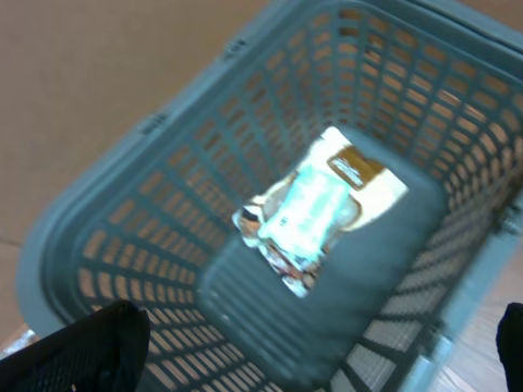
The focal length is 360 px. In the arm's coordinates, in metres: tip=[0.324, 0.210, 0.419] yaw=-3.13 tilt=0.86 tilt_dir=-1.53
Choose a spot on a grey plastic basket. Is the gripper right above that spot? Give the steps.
Grey plastic basket: at (460, 98)
Where the gripper would land: (320, 340)
Gap right in the picture ≈ 0.156 m
Gap up in the picture ≈ 0.246 m
Picture right, in the arm's axes = (cos(yaw), sin(yaw)) = (cos(-3.13), sin(-3.13)) = (-1.000, -0.012)
Picture up, in the arm's axes = (-sin(yaw), cos(yaw)) = (0.012, -1.000)
Move = gap right × picture right + gap up × picture up = 0.156 × (-1.000, -0.012) + 0.246 × (0.012, -1.000) = (-0.153, -0.248) m
New position = tip + move = (0.324, 0.210) + (-0.153, -0.248) = (0.171, -0.038) m
Length of the move = √((-0.153)² + (-0.248)²) = 0.291 m
Lined up (within 0.02 m)? 0.291 ≥ 0.02, so no
